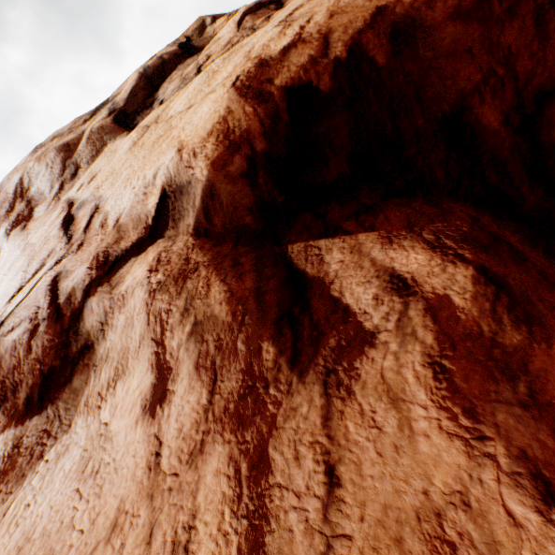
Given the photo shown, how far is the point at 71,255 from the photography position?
4389 mm

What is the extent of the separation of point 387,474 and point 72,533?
2.45m

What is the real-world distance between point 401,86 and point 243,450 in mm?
3883

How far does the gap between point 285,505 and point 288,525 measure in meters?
0.09

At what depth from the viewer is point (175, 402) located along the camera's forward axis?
2507 millimetres

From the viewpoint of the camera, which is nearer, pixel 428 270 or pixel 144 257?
pixel 428 270

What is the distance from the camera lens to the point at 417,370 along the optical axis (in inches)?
80.4

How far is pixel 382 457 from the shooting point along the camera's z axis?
1.79m

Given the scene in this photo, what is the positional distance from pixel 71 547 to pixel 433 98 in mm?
5225

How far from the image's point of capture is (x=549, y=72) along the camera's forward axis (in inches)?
132

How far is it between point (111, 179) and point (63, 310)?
8.62 feet

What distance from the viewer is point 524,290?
7.26ft

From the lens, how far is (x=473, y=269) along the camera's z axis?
227 centimetres

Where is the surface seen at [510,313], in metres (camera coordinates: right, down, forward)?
(1.58, 0.24, 2.09)

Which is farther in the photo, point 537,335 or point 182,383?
point 182,383

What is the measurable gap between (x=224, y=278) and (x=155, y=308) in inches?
30.9

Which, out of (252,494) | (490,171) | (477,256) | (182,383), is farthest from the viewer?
(490,171)

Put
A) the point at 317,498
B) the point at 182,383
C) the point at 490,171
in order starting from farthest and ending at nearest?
the point at 490,171, the point at 182,383, the point at 317,498

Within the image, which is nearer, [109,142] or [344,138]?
[344,138]

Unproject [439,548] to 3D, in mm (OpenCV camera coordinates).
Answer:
(774, 1301, 1467)

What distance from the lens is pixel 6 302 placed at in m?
4.81

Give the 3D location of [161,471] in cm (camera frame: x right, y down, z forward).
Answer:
(-88, 147, 225)

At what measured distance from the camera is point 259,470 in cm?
197
